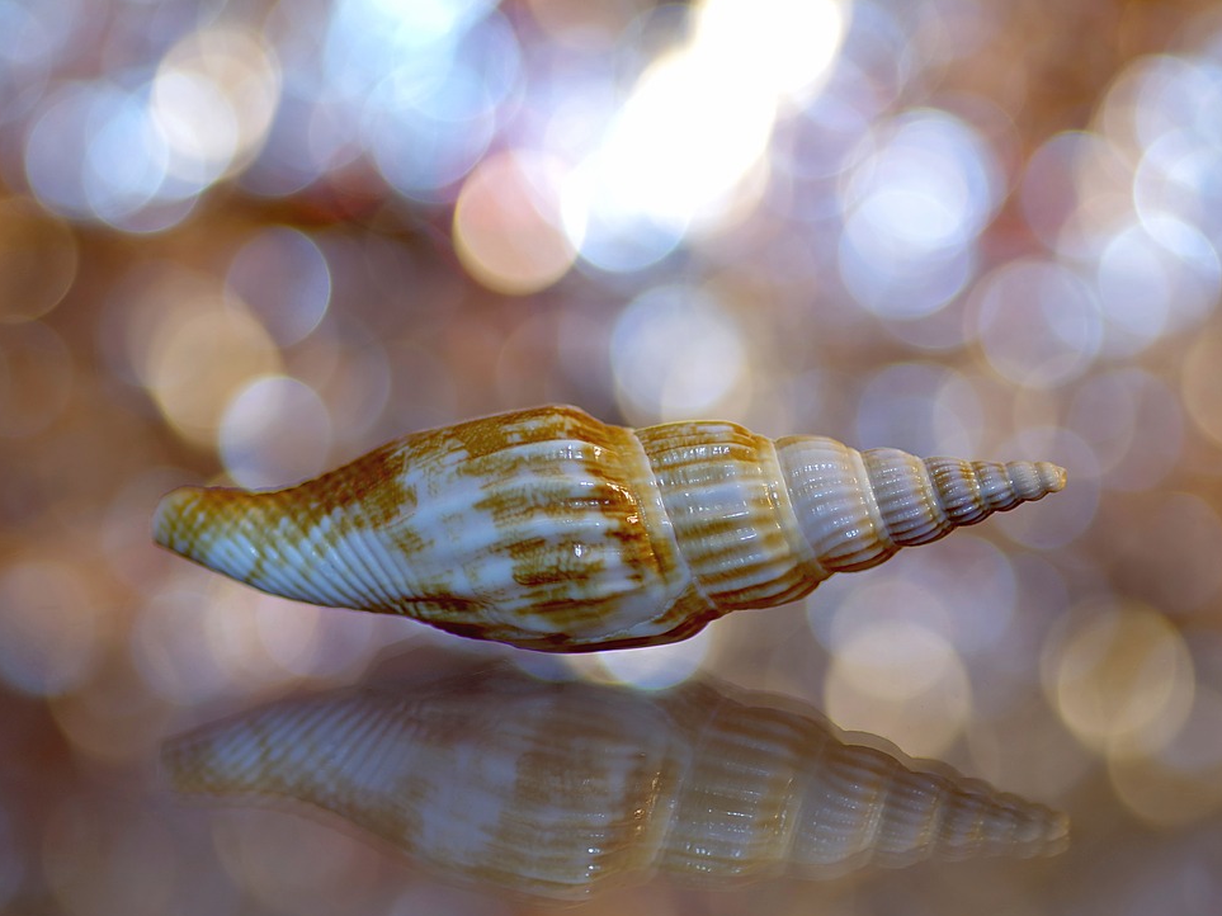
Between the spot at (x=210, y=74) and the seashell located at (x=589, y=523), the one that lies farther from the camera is the spot at (x=210, y=74).
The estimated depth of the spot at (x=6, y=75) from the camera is seven centimetres.
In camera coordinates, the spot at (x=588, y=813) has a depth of four centimetres.
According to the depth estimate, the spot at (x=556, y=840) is four centimetres from the camera.
